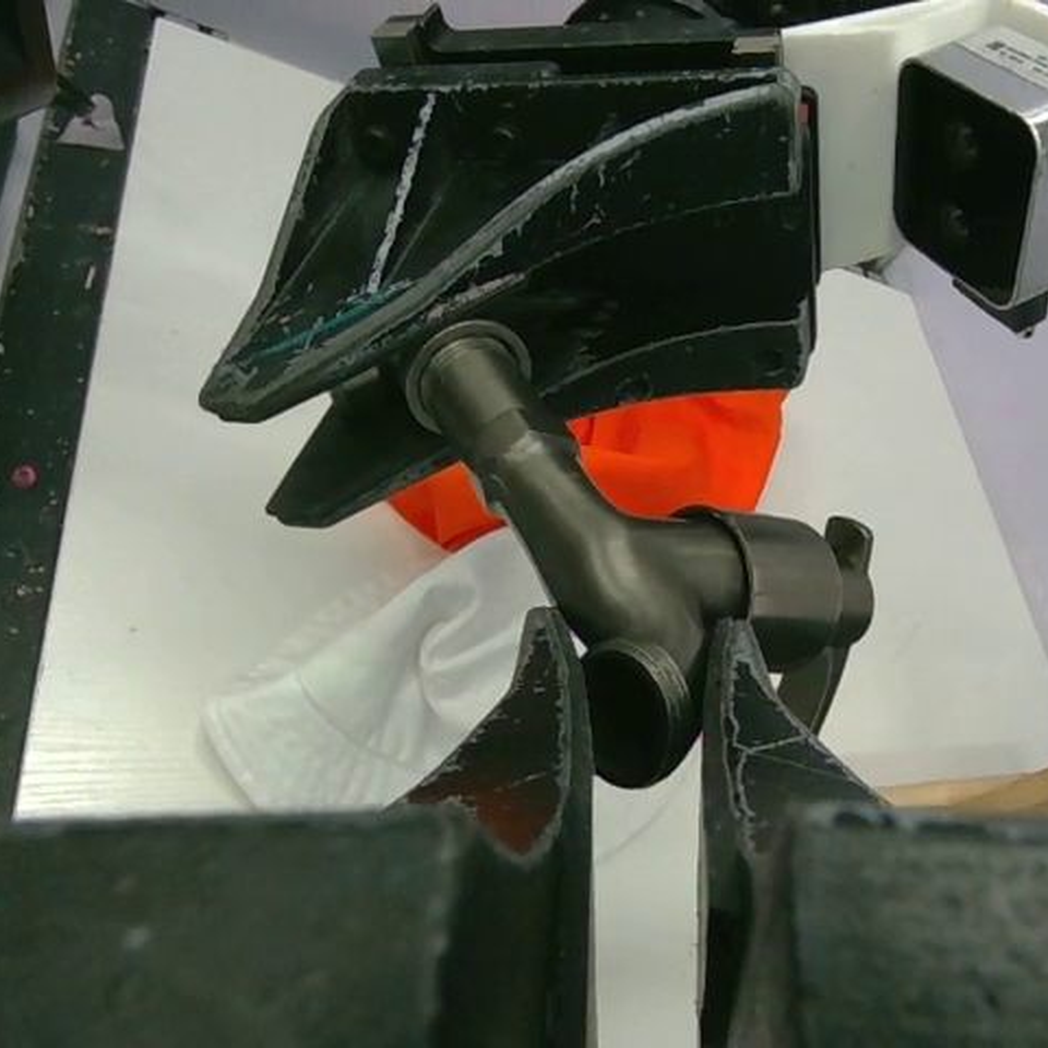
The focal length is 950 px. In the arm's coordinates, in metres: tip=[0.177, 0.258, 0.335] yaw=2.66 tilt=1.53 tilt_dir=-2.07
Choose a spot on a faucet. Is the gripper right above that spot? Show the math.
Faucet: pixel (616, 546)
Where the gripper would land: (237, 987)
Error right in the image ≈ -0.008 m, ignoring height (the point only appears right of the landing spot because of the viewpoint)
Error up in the image ≈ 0.011 m
Image right, in the arm's axes = (cos(yaw), sin(yaw)) = (cos(2.66), sin(2.66)) = (-0.886, 0.463)
Image up, in the arm's axes = (-sin(yaw), cos(yaw)) = (-0.463, -0.886)
Move = error right × image right + error up × image up = -0.008 × (-0.886, 0.463) + 0.011 × (-0.463, -0.886) = (0.002, -0.013) m
New position = tip + move = (0.177, 0.258) + (0.002, -0.013) = (0.179, 0.245) m
Distance to move = √(0.002² + (-0.013)²) = 0.013 m
Lined up (within 0.02 m)? 0.013 < 0.02, so yes
